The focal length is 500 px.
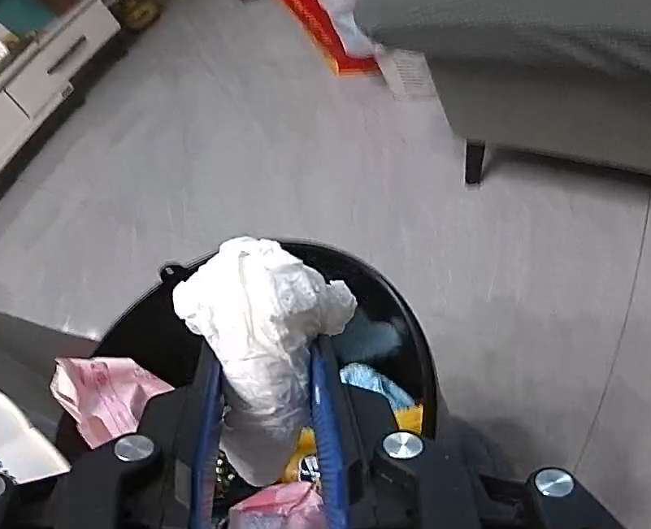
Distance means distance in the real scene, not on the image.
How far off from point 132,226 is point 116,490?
1.182 m

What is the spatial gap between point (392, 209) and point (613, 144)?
39.3 cm

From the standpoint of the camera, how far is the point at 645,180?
0.648 m

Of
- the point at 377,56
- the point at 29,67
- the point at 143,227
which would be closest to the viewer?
the point at 377,56

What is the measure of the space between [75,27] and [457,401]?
2.070 m

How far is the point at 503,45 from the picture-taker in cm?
46.1

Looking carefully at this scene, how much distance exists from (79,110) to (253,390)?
2.176m

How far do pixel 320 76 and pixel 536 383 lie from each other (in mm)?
916

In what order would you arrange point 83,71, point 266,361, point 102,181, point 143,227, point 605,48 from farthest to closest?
point 83,71, point 102,181, point 143,227, point 605,48, point 266,361

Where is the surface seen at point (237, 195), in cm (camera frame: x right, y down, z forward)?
(-18.7, -14.7, 105.2)

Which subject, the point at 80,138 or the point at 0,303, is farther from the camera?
the point at 80,138

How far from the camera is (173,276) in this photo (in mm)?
291

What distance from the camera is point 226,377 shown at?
109 mm

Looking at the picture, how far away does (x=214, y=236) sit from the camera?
1006 millimetres

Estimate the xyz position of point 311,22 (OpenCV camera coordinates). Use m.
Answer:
(-0.022, -0.542, 1.034)

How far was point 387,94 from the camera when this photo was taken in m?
1.033

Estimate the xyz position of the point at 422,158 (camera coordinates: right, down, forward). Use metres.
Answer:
(0.177, -0.189, 0.880)

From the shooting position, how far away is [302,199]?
95.3 cm

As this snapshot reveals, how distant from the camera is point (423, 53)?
0.546 m

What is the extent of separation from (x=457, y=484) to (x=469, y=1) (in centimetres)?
49.7

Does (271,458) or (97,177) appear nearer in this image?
(271,458)

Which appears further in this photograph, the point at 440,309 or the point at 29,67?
the point at 29,67

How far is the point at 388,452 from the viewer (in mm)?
79
